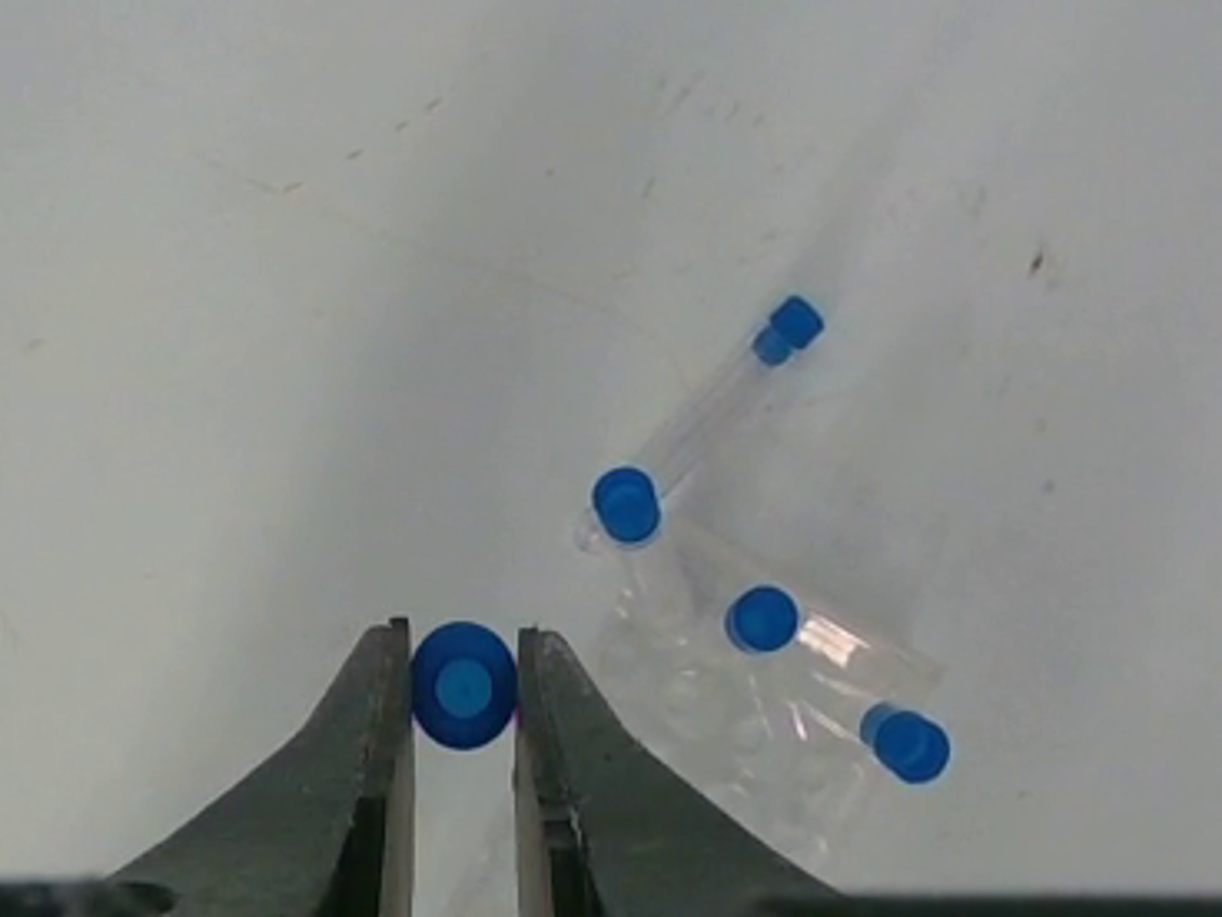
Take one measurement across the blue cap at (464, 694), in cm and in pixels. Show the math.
Actual size ≈ 1.4 cm
Edge pixels: (464, 622), (464, 749)
Apparent size = 749 - 622 = 127 px
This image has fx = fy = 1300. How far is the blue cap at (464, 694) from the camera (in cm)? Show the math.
Depth = focal length × actual size / apparent size = 1300 × 1.4 / 127 = 14.3 cm
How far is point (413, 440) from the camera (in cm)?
35.2
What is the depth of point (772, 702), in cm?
33.6
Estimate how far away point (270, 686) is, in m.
0.346
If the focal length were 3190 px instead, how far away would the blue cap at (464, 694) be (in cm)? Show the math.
Depth = focal length × actual size / apparent size = 3190 × 1.4 / 127 = 35.2 cm
